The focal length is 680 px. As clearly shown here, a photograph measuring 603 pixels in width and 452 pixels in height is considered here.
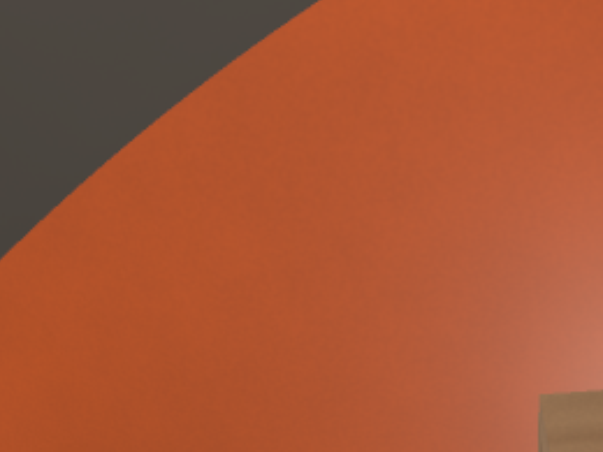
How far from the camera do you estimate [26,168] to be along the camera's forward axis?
0.092m

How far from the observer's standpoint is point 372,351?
0.093m

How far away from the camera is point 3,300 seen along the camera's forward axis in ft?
0.333

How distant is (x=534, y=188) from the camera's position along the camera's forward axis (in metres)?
0.080

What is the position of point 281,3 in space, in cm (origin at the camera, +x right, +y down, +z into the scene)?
(-0.3, -2.6, 7.8)

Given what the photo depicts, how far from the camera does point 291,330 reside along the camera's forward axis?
0.308 ft

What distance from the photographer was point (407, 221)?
8.5 centimetres

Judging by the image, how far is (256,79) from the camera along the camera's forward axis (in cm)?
8.1

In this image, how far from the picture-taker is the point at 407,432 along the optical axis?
9.7cm

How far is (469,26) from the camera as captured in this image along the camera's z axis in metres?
0.074
